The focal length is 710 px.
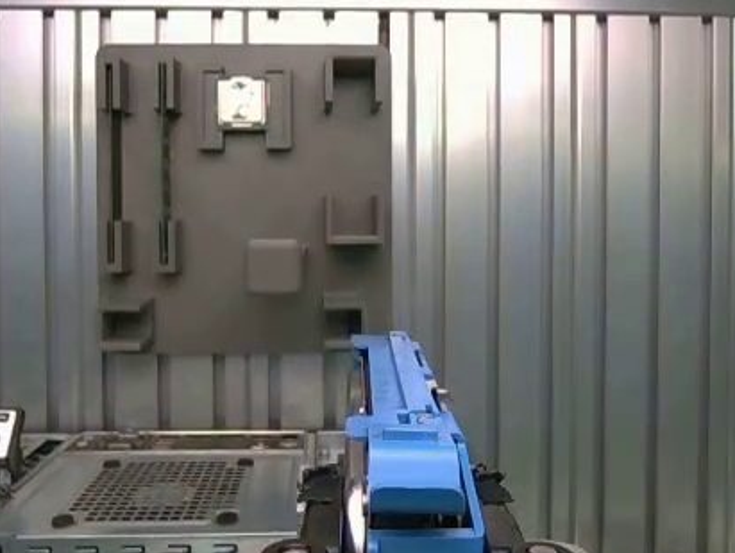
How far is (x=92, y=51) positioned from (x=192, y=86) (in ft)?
0.258

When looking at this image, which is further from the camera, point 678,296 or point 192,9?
point 678,296

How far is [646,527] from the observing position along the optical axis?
0.537 m

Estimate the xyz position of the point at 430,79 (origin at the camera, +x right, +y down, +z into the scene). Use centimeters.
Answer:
(4.5, -14.2, 50.2)

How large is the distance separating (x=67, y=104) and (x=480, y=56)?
0.296 metres

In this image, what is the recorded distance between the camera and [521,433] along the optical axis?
526 mm

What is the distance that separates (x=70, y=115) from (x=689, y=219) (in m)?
0.454

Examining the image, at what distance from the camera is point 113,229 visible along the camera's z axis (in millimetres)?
470

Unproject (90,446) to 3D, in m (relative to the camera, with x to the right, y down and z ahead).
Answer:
(-0.181, 0.111, 0.463)

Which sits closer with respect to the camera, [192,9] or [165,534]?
[165,534]

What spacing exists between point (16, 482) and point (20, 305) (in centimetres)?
14.3

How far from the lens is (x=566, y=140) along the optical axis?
20.15 inches

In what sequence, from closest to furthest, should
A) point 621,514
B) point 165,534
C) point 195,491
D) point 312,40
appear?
point 165,534, point 195,491, point 312,40, point 621,514

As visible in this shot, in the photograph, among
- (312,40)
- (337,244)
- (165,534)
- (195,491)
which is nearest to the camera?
(165,534)

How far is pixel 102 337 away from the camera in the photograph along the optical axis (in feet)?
1.515

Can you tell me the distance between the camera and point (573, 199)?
1.693 ft

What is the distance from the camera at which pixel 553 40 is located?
507mm

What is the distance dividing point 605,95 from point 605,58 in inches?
1.08

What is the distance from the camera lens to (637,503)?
535 millimetres

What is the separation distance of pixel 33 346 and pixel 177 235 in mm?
135

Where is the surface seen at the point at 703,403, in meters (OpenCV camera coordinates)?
(0.249, 0.094, 0.533)

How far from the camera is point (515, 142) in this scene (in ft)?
1.673

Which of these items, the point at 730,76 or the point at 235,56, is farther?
the point at 730,76
